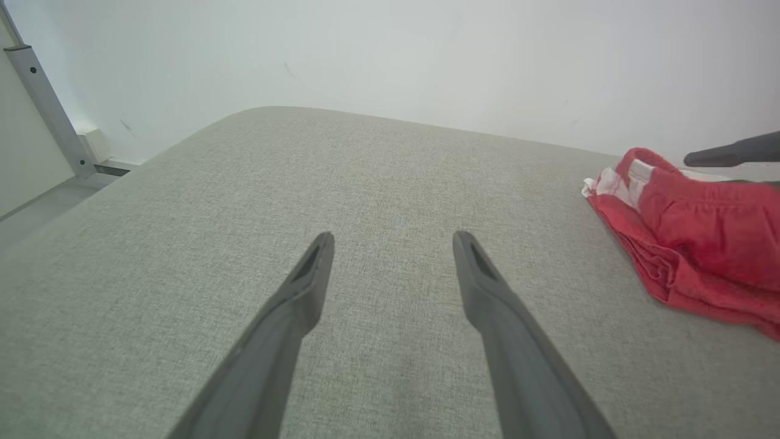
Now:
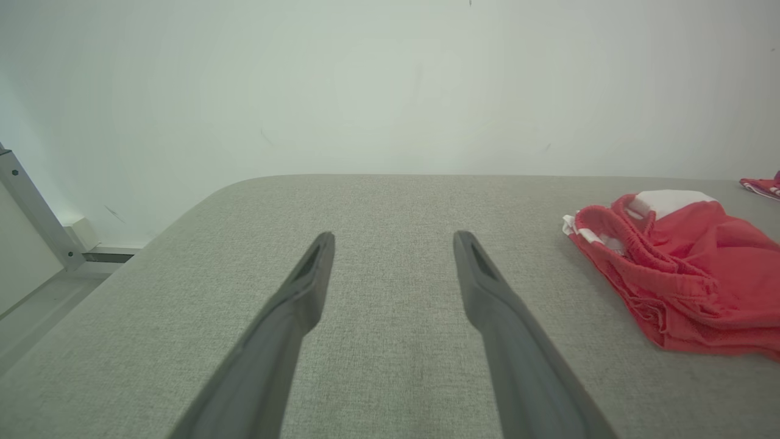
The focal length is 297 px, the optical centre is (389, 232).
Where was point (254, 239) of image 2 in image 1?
[272, 155]
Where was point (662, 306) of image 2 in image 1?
[674, 261]
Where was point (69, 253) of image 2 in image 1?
[81, 162]
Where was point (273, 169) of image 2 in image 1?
[294, 103]
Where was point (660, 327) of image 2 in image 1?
[669, 281]
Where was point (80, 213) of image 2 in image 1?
[95, 124]
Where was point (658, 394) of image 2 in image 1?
[653, 343]
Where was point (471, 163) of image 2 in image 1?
[495, 127]
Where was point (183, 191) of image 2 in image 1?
[199, 114]
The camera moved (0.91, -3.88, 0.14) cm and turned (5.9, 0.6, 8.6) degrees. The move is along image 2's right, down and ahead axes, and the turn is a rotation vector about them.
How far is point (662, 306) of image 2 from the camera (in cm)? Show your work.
Match in image 1: (674, 261)
Lens distortion: too large to triangulate
Depth by eye ≈ 19.9 cm
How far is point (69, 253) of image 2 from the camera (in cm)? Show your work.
Match in image 1: (81, 162)
Lens distortion: too large to triangulate
Depth by eye ≈ 66.0 cm
